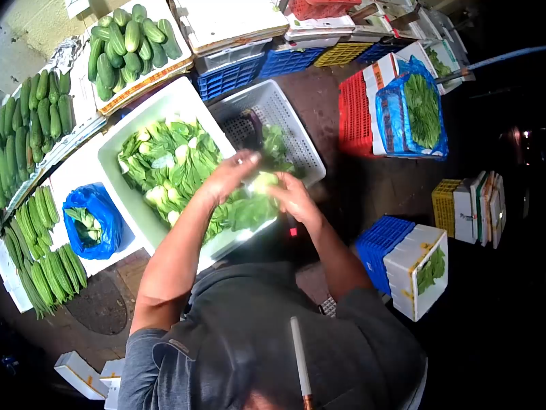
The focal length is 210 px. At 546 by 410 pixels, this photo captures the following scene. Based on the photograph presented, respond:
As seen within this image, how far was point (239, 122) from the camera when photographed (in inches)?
49.38

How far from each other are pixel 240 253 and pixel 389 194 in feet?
4.867

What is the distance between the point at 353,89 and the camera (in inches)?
49.63

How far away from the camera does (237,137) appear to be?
1.261 metres

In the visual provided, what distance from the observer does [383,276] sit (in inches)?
54.10

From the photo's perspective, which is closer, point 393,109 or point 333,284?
point 333,284

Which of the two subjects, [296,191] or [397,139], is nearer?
[296,191]

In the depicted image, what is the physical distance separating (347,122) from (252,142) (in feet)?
2.303

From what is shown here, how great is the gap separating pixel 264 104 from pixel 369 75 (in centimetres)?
71.4

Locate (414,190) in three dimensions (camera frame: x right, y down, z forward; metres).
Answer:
(1.439, -0.137, 1.778)

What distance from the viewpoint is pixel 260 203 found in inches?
18.48

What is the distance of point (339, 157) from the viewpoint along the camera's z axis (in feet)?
4.903

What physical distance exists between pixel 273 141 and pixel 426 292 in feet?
5.521

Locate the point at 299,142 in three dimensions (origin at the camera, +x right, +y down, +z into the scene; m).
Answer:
(0.150, -0.351, 1.132)

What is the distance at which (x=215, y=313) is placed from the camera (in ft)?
0.984

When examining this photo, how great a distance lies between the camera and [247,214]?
18.71 inches

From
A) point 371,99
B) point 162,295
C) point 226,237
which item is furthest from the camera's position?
point 371,99

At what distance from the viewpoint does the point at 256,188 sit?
18.63 inches

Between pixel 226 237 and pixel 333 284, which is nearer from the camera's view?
pixel 333 284

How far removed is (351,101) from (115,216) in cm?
157.5

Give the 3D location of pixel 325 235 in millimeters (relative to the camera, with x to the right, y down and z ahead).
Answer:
(117, 69, 452)

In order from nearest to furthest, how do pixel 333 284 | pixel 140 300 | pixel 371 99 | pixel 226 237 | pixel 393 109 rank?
pixel 140 300 < pixel 333 284 < pixel 226 237 < pixel 393 109 < pixel 371 99

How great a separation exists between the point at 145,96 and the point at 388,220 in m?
1.848
